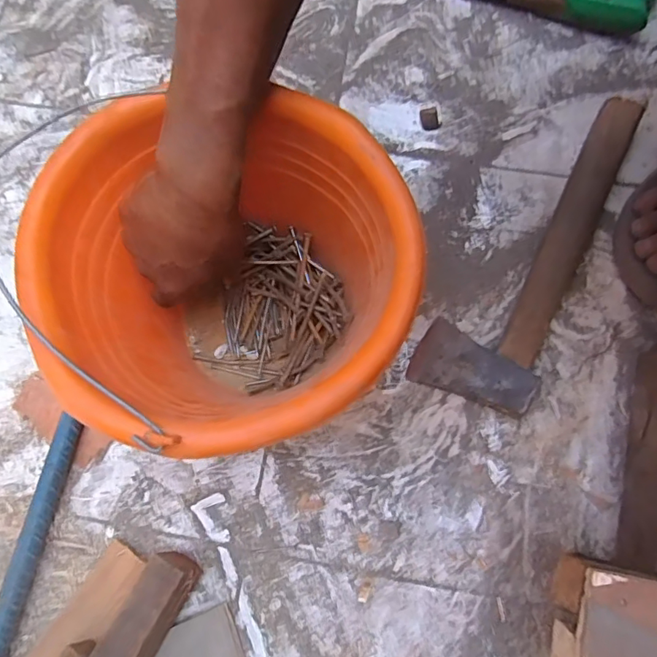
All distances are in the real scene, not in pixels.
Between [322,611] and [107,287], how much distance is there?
0.315 meters

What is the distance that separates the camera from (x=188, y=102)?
0.295m

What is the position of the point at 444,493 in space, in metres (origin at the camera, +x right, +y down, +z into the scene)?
(0.103, 0.146, 0.424)

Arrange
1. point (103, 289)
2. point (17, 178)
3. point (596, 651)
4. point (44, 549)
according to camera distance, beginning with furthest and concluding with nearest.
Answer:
point (17, 178)
point (44, 549)
point (103, 289)
point (596, 651)

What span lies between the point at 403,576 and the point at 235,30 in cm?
41.3

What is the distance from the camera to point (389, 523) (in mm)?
419

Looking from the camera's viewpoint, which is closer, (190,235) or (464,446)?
(190,235)

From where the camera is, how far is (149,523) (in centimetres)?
42.8

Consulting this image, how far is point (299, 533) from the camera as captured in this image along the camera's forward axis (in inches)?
16.54

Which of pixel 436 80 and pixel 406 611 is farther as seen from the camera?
pixel 436 80

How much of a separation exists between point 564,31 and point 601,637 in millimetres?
573

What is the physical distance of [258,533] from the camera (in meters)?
0.422

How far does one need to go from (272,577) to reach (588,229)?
425 mm

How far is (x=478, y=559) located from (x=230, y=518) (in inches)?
8.53

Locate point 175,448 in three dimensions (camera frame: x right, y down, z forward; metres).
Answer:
(-0.089, 0.070, 0.285)

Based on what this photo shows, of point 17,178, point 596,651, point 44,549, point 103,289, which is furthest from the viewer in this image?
point 17,178

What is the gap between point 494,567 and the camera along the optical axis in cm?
40.6

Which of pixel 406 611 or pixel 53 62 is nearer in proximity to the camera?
pixel 406 611

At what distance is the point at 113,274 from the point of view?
0.386 meters

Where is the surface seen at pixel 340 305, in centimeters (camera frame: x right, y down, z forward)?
(1.1, -2.0, 44.6)

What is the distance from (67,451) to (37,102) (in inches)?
15.07

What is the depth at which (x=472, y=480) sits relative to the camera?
1.393 ft

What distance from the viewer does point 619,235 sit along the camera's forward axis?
46.7 centimetres
